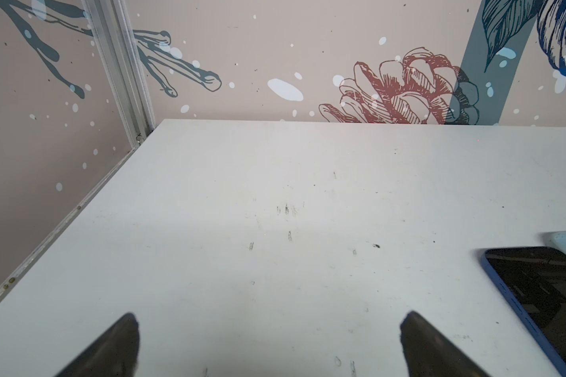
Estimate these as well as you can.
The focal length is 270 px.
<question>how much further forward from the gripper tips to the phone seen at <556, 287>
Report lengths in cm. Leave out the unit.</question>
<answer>8.7</answer>
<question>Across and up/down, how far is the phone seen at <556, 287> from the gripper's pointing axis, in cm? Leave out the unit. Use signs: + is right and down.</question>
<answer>+23.1, +8.4</answer>
